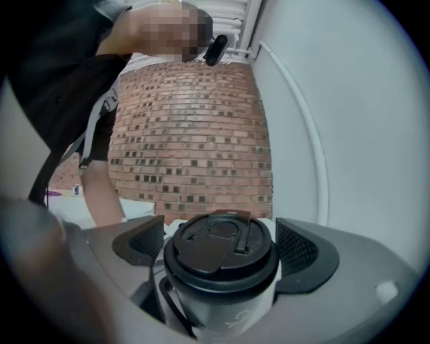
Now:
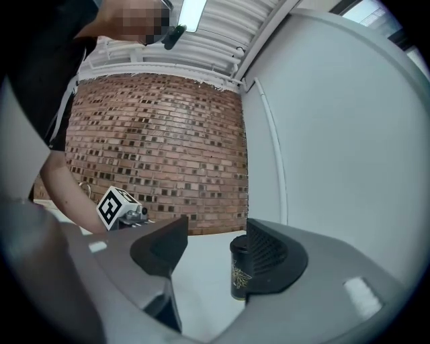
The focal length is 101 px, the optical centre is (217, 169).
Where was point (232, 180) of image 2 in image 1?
[249, 154]
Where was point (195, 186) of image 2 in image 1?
[202, 163]
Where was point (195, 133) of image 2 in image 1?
[201, 106]
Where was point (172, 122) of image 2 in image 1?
[175, 100]
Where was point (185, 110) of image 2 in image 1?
[189, 86]
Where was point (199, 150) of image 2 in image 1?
[206, 123]
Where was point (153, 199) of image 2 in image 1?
[158, 179]
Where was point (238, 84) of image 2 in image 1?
[245, 56]
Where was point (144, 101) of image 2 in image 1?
[147, 88]
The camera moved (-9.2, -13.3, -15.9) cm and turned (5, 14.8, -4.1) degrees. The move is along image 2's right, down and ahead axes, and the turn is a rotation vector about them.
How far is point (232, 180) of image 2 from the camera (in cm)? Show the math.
Match in image 1: (249, 154)
Lens distortion: small
Without the rotation = (249, 154) rotated by (-5, -14.8, 4.1) degrees = (222, 165)
Disparity in y = 165 - 180 = -15 px
Pixels from centre = 165 - 169 = -4 px
Depth = (focal length * move down - pixels from centre * move ahead) / disparity = (101 * (-13.3) - (-4) * (-15.9)) / (-15) = (-1343.3 - 63.6) / (-15) = -1406.9 / (-15) = 93.8 cm
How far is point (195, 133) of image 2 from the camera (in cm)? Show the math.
Match in image 1: (201, 106)
Lens distortion: too large to triangulate
Estimated depth ≈ 89.7 cm
